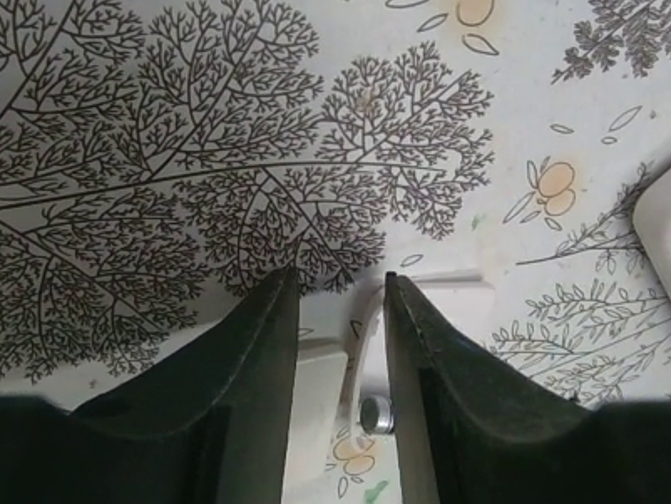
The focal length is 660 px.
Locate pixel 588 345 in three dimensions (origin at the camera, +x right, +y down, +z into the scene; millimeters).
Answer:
(78, 29, 204)

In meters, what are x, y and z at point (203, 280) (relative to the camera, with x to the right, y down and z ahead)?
(-0.029, 0.006, 0.144)

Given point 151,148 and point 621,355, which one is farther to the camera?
point 621,355

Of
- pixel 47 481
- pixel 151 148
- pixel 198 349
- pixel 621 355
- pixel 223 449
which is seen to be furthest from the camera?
pixel 621 355

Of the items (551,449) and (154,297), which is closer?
(551,449)

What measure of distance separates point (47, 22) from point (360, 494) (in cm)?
16.3

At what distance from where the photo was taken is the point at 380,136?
0.450 feet

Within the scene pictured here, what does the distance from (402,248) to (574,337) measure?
7.5cm

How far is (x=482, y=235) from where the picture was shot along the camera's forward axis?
0.534 ft

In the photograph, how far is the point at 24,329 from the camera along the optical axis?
0.14m

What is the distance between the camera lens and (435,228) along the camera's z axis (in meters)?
0.16

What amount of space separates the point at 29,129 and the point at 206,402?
65 millimetres

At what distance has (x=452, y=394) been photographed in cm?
8.1

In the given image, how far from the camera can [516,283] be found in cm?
17.7

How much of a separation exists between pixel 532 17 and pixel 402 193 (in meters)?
0.05

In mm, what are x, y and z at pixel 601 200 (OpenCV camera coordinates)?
(69, -14, 169)

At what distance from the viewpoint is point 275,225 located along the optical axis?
0.465 feet

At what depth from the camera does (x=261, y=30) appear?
0.383 ft

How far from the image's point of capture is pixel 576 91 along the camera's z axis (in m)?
0.15

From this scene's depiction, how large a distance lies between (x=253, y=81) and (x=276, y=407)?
0.193 ft

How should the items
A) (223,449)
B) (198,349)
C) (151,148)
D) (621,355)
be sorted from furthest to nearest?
1. (621,355)
2. (151,148)
3. (198,349)
4. (223,449)

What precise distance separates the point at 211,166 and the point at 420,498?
7.4 cm

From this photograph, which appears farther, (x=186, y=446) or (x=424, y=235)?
(x=424, y=235)
